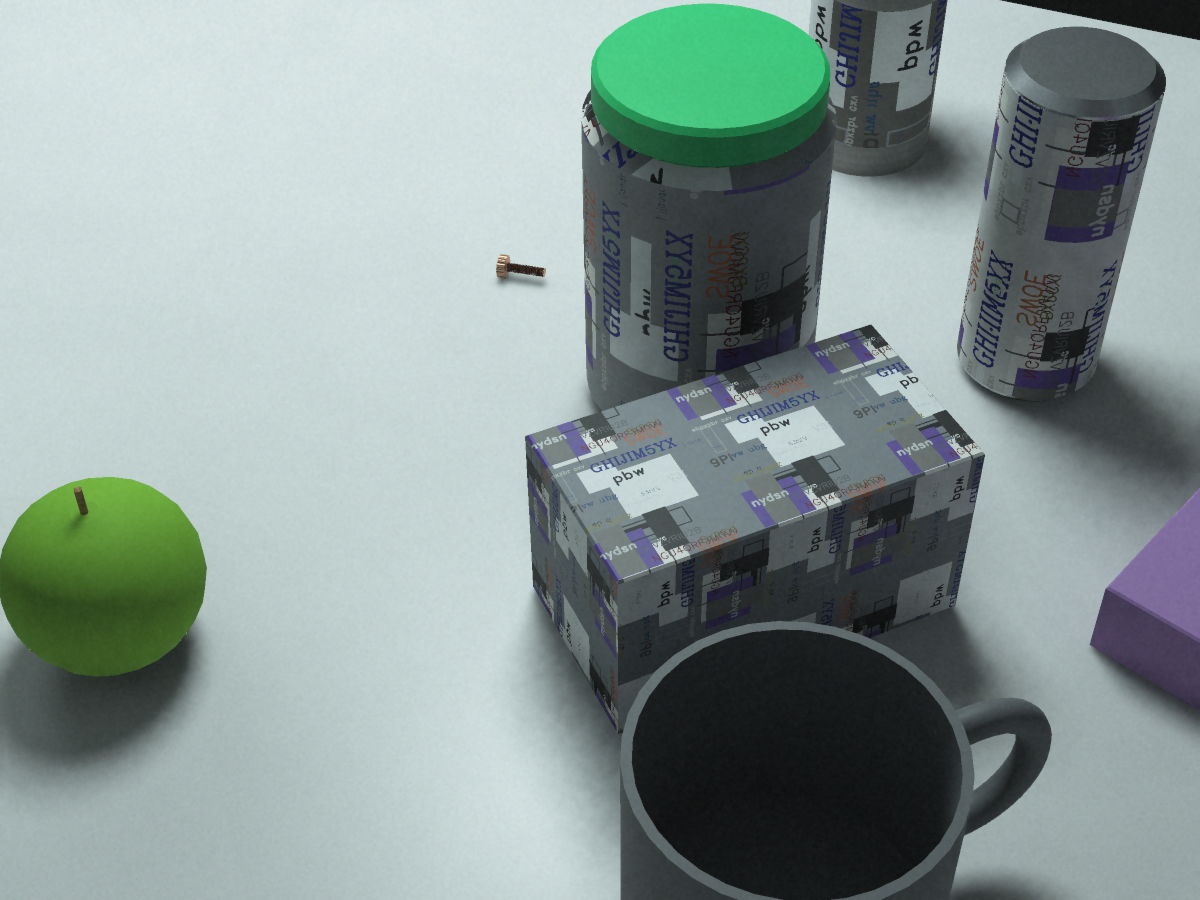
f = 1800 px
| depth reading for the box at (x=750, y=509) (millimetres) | 539 |
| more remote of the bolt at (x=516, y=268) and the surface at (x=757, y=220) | bolt at (x=516, y=268) |
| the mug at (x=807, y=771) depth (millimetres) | 541 |
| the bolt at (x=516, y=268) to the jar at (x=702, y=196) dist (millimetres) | 169 |
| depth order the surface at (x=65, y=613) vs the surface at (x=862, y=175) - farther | surface at (x=862, y=175) |
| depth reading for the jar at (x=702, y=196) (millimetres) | 574 |
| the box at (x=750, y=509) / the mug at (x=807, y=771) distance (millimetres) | 81 |
